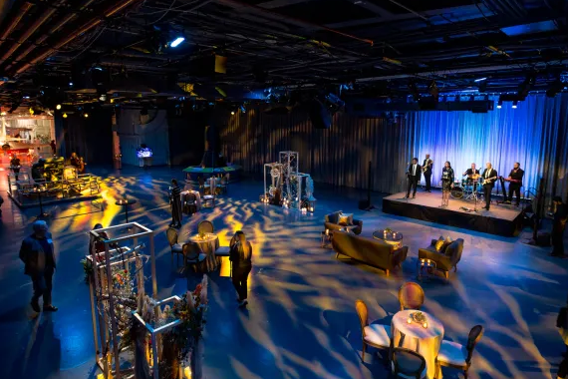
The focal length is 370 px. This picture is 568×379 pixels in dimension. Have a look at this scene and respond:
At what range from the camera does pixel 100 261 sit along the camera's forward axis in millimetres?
4241

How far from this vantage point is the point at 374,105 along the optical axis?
39.4ft

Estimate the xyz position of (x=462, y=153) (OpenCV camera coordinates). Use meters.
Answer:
(7.00, -1.43, 14.25)

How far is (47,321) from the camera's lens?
5.88 meters

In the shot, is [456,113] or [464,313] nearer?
[464,313]

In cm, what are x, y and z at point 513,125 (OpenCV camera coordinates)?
(814, -228, 1280)

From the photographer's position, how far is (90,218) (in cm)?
1168

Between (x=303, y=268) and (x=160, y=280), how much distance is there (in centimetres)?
280

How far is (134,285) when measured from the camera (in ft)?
14.3

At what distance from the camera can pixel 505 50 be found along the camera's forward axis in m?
6.39

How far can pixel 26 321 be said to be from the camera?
5.88 metres

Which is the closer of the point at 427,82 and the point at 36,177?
the point at 427,82

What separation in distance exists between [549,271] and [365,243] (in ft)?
12.6

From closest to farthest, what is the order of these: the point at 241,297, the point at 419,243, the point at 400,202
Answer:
the point at 241,297 < the point at 419,243 < the point at 400,202

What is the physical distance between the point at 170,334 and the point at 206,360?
1.29 metres

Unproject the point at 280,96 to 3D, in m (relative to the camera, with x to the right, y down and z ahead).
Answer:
(-0.12, -3.49, 13.83)

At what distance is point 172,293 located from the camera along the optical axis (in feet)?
22.1

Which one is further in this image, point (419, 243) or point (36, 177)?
point (36, 177)

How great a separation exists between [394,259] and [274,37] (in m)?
4.76

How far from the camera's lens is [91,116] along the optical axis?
1027 inches

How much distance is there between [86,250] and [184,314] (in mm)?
6377

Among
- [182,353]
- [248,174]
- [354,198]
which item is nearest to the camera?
[182,353]

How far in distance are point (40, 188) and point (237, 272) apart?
10994mm
